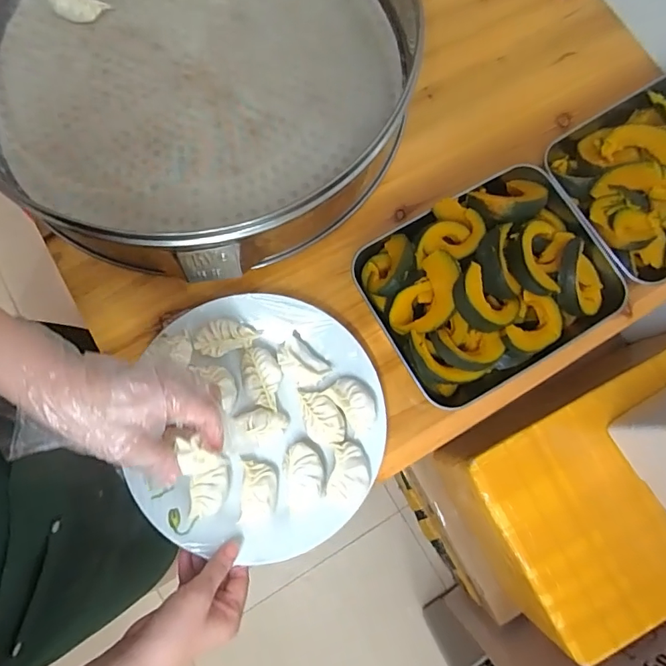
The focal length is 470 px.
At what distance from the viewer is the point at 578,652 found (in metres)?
0.610

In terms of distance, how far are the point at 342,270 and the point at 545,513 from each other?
43.0 centimetres

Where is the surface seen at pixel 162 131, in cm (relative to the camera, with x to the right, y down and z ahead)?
(-20.4, -24.1, 56.5)

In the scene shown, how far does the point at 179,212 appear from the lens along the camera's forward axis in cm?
52.3

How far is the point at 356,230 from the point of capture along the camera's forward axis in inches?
21.66

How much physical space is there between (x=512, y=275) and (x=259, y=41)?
0.429 m

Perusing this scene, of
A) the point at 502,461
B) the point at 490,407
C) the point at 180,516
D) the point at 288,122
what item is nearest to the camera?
the point at 180,516

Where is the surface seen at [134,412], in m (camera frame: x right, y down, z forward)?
(-0.138, 0.055, 0.327)

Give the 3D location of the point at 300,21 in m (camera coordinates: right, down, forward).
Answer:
(-0.041, -0.397, 0.600)

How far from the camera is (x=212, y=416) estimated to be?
0.363 meters

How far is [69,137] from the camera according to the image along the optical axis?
0.568m

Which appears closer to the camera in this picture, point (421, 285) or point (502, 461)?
point (421, 285)

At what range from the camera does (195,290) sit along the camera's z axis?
53.6cm

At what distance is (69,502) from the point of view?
0.425 metres

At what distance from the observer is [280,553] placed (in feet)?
1.499

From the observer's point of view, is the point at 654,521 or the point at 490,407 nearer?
the point at 490,407

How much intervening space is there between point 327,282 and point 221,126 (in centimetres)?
22.9

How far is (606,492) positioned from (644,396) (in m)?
0.147

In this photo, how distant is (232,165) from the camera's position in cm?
55.1

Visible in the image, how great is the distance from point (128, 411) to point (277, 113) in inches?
16.12

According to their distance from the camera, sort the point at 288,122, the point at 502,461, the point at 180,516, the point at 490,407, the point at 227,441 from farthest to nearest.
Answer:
the point at 502,461, the point at 288,122, the point at 490,407, the point at 180,516, the point at 227,441

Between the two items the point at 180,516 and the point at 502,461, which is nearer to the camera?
the point at 180,516

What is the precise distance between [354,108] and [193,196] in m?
0.222
